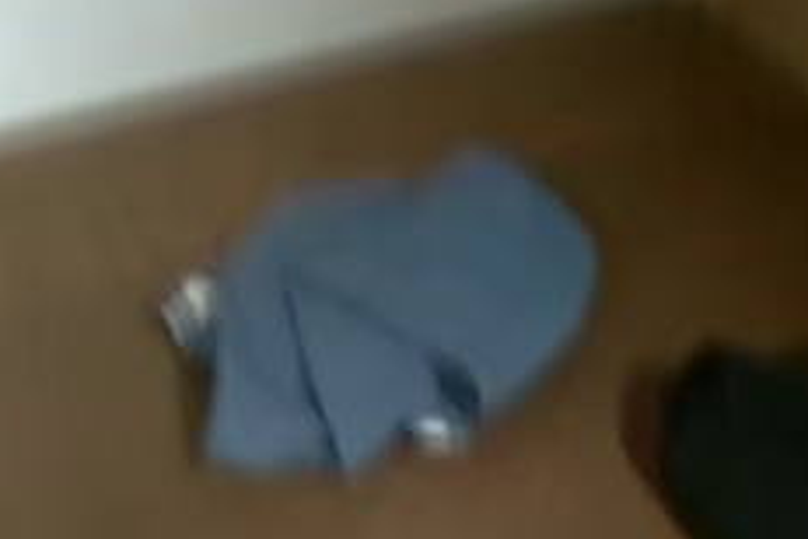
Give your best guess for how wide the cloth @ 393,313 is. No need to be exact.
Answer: 187 mm.
